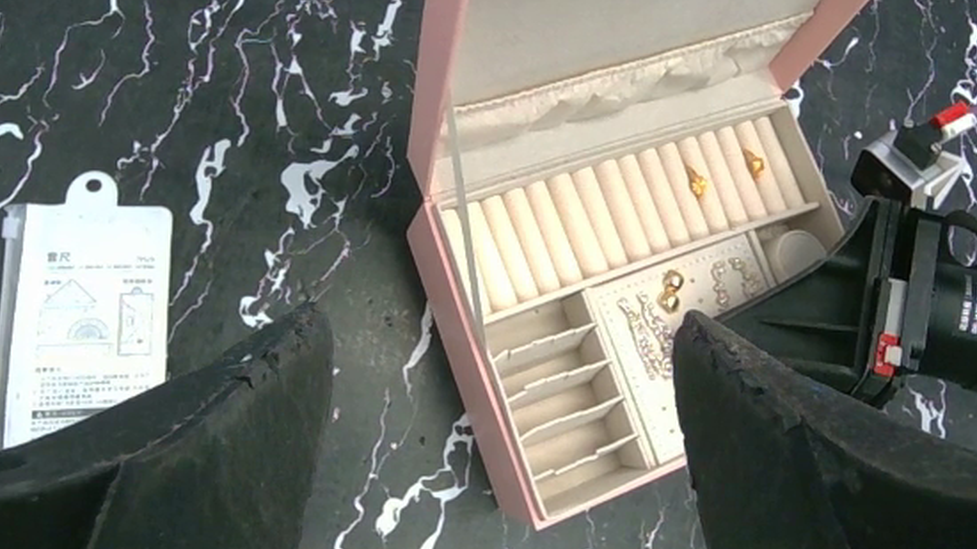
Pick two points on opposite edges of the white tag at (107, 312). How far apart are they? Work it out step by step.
Physical size ~ 8.1 cm
Endpoints: (3, 307), (166, 315)
Apparent size = sqrt((166 - 3)**2 + (315 - 307)**2) = 163 px
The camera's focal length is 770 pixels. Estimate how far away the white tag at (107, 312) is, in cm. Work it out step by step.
Depth = focal length * physical size / apparent size = 770 * 8.1 / 163 = 38.3 cm
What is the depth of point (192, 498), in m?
0.086
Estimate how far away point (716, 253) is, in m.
0.429
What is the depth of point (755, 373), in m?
0.106
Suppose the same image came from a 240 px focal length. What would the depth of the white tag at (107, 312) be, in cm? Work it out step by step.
Depth = focal length * physical size / apparent size = 240 * 8.1 / 163 = 11.9 cm
